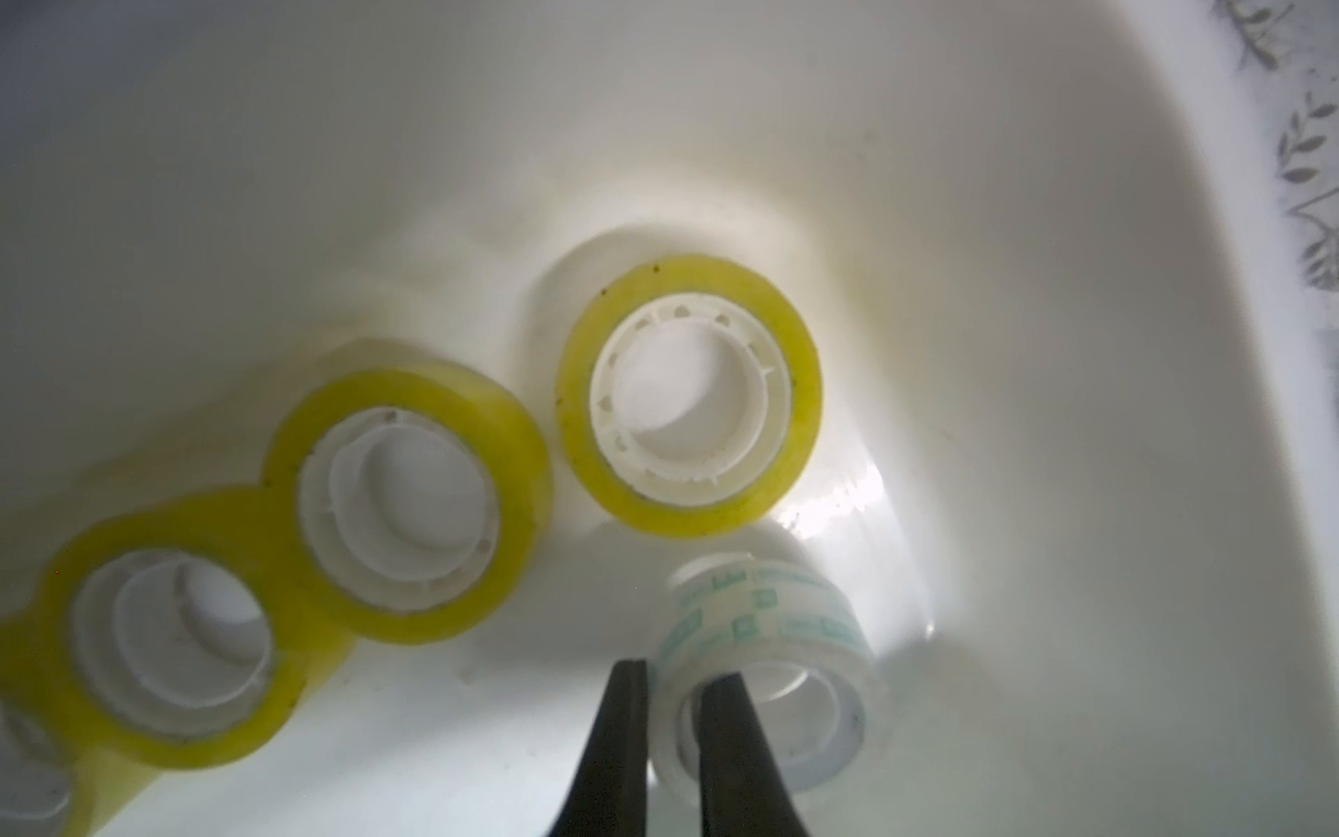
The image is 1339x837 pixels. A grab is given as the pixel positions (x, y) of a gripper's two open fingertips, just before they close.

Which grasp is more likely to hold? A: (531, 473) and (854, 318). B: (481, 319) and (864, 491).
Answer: B

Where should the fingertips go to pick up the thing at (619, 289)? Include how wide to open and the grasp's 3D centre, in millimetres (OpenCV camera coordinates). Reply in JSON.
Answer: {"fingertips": [[649, 600], [739, 153]], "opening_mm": 87, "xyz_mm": [4, -4, 96]}

